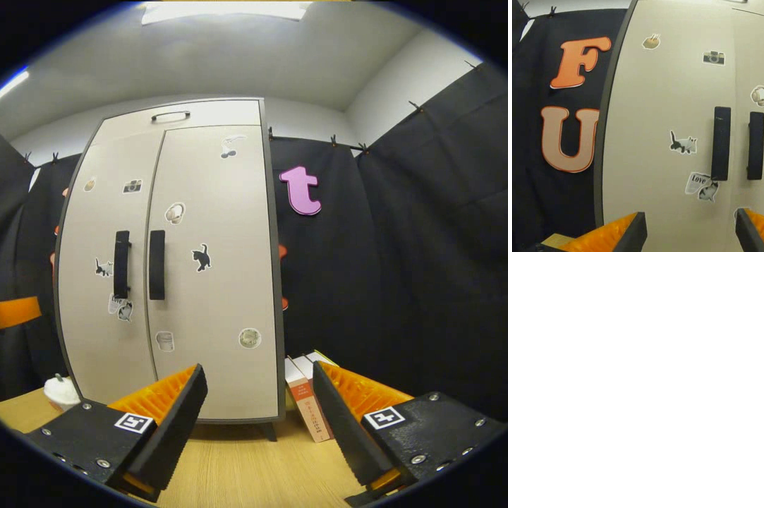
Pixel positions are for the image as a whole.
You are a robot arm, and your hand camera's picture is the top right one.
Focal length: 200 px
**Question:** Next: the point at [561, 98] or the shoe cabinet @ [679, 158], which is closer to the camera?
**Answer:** the shoe cabinet @ [679, 158]

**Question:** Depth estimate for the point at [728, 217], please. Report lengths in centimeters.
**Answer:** 31.5 centimeters

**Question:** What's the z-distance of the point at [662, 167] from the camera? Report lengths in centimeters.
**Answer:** 34.1 centimeters

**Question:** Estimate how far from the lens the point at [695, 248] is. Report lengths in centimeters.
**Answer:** 31.6 centimeters

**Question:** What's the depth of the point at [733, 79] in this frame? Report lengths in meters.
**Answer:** 0.344 meters

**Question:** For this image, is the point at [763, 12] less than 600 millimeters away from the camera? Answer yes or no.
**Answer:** yes

